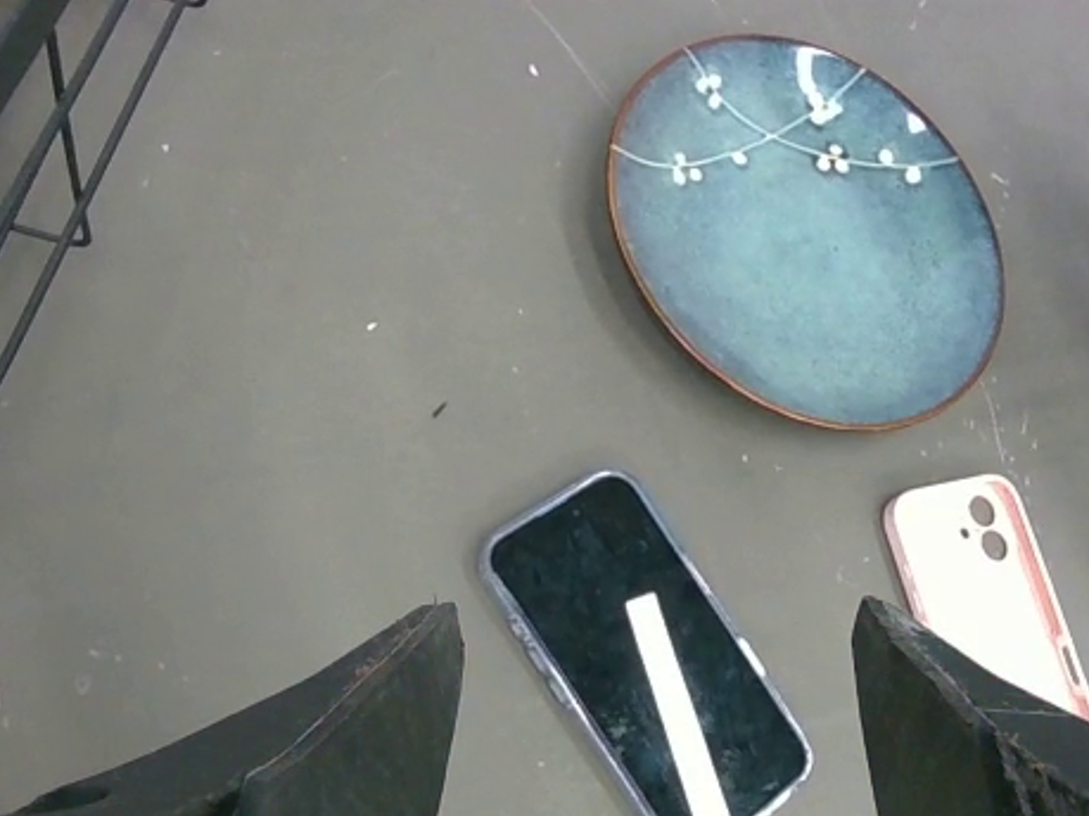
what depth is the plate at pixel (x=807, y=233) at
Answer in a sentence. That's 17.9 inches.
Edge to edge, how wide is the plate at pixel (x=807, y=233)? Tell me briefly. Probably around 8.2 inches.
